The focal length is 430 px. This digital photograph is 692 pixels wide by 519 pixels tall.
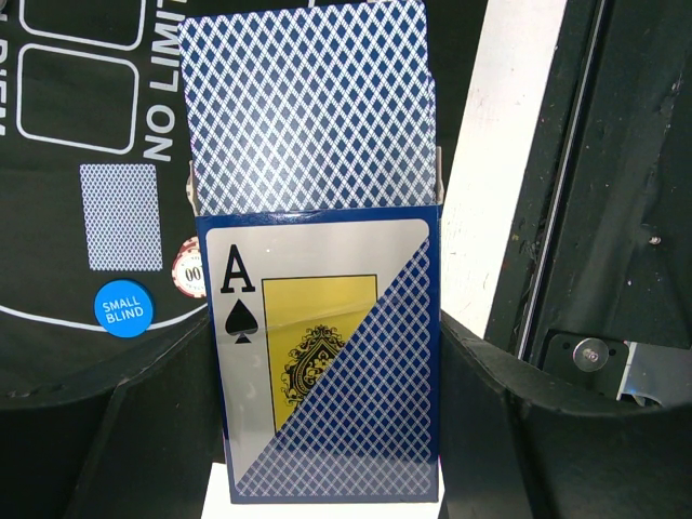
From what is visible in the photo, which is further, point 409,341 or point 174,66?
point 174,66

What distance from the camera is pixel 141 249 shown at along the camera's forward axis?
353mm

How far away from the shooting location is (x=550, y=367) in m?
0.36

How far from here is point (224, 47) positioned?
105mm

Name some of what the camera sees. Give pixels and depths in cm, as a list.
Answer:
- blue disc (124, 308): 36.0 cm
- card deck (325, 358): 11.9 cm

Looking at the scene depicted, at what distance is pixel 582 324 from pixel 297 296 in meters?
0.33

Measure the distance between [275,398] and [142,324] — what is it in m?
0.28

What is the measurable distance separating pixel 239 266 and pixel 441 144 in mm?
263

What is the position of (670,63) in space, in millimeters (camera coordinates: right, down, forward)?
(250, -154, 322)

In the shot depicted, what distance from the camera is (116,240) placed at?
35.2 cm

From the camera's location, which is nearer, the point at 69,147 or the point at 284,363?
the point at 284,363

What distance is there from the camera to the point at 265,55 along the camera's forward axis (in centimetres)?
10.6

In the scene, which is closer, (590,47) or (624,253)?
(590,47)

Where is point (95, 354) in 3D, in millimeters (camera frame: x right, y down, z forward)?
(-218, 79, 371)

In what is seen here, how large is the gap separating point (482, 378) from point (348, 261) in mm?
46

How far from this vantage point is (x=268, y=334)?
0.387ft

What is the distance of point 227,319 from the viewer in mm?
117

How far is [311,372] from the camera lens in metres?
0.12
